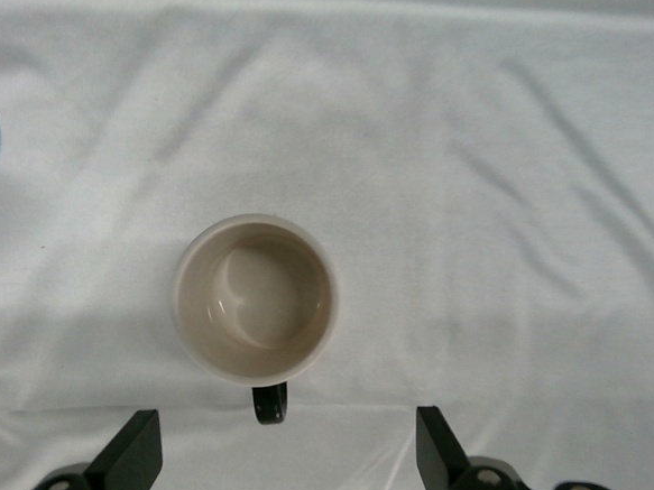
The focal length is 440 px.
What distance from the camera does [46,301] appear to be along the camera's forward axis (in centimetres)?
31.6

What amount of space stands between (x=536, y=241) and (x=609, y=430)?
150 millimetres

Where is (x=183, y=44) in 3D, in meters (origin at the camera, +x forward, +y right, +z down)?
(0.333, -0.110, -0.154)

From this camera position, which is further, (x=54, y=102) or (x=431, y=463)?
(x=54, y=102)

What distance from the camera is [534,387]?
1.055 ft

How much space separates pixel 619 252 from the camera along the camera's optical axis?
33.0 centimetres

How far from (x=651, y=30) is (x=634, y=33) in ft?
0.042

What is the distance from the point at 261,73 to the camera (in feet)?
1.092

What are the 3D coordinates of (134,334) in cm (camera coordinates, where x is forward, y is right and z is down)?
(31.7, -14.3, 6.7)

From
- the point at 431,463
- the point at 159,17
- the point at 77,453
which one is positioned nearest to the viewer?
the point at 431,463

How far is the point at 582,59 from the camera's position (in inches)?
13.37

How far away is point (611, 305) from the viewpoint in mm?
327

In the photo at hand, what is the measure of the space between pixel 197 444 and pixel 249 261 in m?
0.140

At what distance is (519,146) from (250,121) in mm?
206

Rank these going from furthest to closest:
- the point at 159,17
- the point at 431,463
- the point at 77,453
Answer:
the point at 159,17 → the point at 77,453 → the point at 431,463

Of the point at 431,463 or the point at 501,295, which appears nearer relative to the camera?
the point at 431,463

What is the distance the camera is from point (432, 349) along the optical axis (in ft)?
1.054

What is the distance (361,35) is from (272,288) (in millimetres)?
205

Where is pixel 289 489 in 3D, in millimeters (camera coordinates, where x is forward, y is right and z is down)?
(312, -27, 180)

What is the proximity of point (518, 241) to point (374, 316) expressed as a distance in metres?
0.123

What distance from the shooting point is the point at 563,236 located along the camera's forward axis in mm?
330

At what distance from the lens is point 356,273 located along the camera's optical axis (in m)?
0.324
